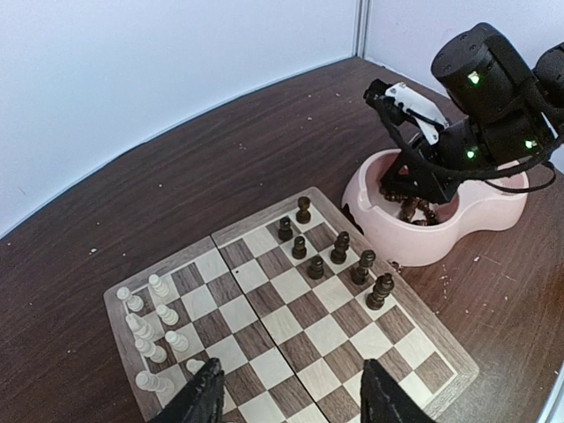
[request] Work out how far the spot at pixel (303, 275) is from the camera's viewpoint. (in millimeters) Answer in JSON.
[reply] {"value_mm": 294}
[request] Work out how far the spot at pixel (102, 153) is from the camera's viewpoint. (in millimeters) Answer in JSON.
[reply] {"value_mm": 464}
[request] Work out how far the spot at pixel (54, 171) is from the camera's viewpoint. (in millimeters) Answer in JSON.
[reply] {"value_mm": 411}
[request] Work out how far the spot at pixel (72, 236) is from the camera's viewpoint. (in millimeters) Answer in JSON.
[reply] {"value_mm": 361}
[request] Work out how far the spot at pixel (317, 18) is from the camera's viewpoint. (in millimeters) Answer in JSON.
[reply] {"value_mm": 597}
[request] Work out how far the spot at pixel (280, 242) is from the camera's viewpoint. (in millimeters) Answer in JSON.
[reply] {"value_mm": 319}
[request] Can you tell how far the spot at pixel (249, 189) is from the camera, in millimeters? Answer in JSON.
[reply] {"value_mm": 405}
